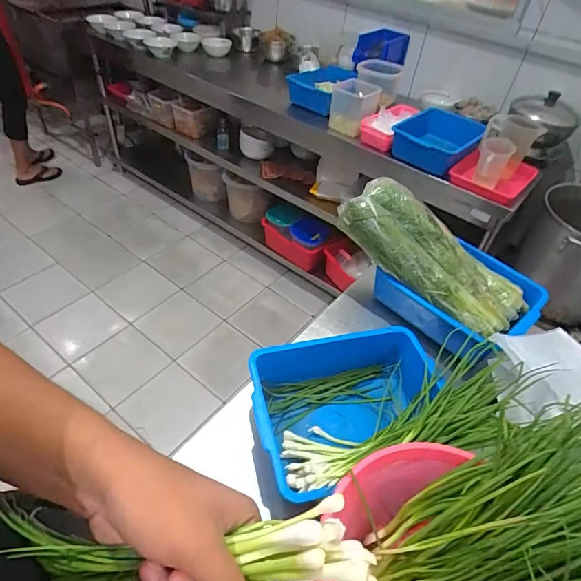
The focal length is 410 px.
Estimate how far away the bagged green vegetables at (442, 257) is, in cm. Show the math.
Endpoints: (356, 196), (508, 330)
Real size ≈ 41.2 cm
Apparent size = √((508 - 356)² + (330 - 196)²) = 203 px
Distance from the camera = focal length · real size / apparent size = 410 · 41.2 / 203 = 83.2 cm
